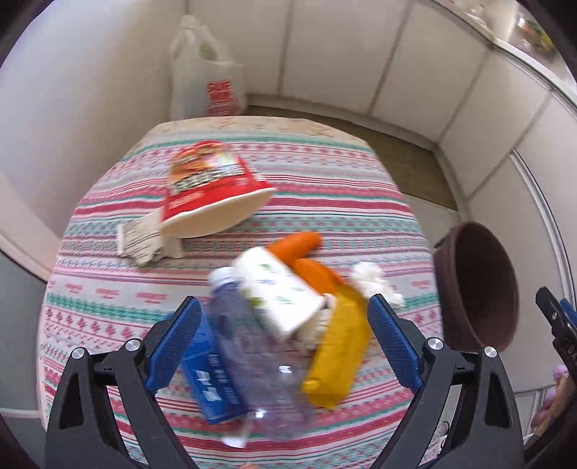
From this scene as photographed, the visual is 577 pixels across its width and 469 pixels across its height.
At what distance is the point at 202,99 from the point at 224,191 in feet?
2.087

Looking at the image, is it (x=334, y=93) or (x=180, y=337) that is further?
(x=334, y=93)

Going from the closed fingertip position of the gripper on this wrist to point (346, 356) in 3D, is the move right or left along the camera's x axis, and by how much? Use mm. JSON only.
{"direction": "right", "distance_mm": 62}

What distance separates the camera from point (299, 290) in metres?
0.196

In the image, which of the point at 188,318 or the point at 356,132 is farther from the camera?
the point at 356,132

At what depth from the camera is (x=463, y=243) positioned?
0.360 m

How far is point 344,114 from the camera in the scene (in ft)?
2.876

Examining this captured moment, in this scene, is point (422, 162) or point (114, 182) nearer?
point (114, 182)

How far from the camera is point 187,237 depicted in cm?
26.2

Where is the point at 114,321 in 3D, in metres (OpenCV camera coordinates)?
(-0.212, 0.104, 0.203)

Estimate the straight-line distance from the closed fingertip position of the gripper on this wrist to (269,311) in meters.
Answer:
0.051

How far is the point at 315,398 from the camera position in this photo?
0.175 metres

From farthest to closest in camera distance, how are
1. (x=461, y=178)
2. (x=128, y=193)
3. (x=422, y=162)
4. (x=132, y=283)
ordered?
(x=422, y=162) → (x=461, y=178) → (x=128, y=193) → (x=132, y=283)

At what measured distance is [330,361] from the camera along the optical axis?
0.188 metres

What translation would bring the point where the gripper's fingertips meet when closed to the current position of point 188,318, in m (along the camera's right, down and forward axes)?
(-0.045, 0.003, -0.036)

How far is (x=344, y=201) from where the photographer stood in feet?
1.096

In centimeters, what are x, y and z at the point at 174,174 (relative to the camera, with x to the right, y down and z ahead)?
(-13.0, -7.6, 23.2)

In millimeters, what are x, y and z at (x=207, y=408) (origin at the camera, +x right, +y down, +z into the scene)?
(-65, 143, 138)

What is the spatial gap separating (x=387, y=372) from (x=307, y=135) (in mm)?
426

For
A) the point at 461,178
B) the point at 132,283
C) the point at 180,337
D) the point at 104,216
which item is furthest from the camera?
the point at 461,178

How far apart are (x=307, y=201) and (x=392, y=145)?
842 millimetres

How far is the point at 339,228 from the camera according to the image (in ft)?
1.008

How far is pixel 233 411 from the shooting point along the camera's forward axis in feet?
0.462

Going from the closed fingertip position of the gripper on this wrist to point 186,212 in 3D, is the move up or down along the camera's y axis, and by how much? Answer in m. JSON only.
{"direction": "up", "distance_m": 0.063}

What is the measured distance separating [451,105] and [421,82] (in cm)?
19.9

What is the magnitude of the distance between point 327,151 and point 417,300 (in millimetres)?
301

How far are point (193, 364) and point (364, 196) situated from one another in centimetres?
33.3
